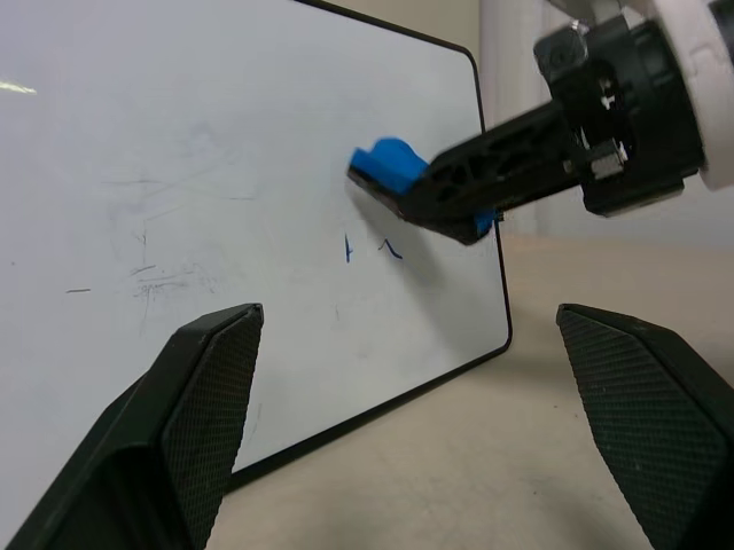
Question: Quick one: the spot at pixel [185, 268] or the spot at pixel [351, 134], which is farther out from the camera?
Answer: The spot at pixel [351, 134].

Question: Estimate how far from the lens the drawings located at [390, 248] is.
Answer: About 22.0cm.

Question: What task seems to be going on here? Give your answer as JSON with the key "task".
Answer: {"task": "a robot arm holding a blue object against a marked whiteboard, probably to wipe it"}

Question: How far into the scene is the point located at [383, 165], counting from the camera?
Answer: About 19.3cm.

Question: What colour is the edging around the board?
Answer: The edging around the board is black.

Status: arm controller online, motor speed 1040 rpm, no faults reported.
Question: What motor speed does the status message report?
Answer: The reported motor speed is 1040 rpm.

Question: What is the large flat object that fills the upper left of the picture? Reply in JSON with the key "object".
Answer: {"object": "whiteboard"}

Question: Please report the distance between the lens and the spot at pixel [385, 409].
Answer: About 22.0cm.

